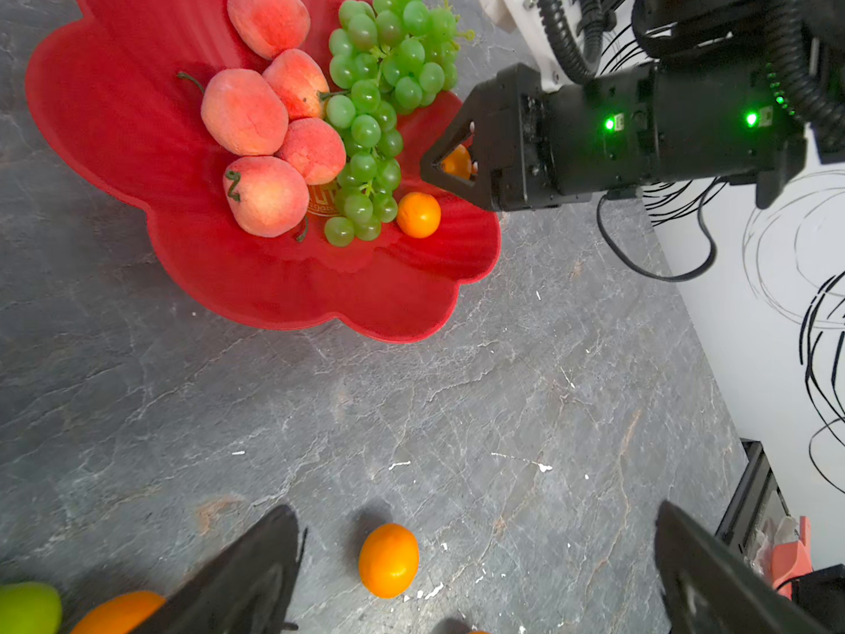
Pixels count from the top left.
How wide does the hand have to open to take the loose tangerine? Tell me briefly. It's about 32 millimetres across.
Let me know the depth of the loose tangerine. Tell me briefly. About 202 millimetres.
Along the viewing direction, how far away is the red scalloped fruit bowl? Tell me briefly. Maybe 223 millimetres.
